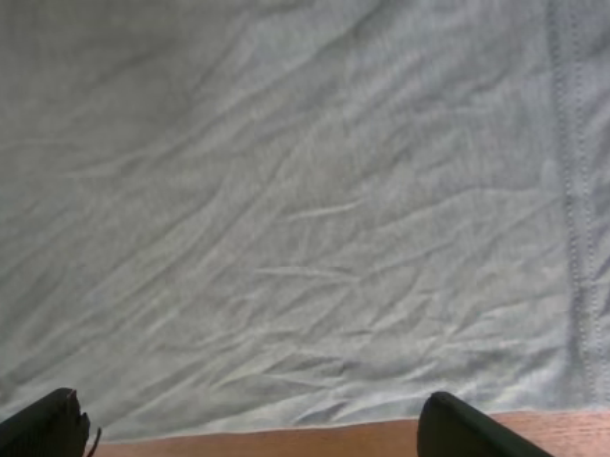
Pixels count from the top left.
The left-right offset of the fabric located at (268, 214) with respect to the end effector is 0.8 centimetres to the right.
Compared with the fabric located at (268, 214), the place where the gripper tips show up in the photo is lower.
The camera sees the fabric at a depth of 20.8 centimetres.
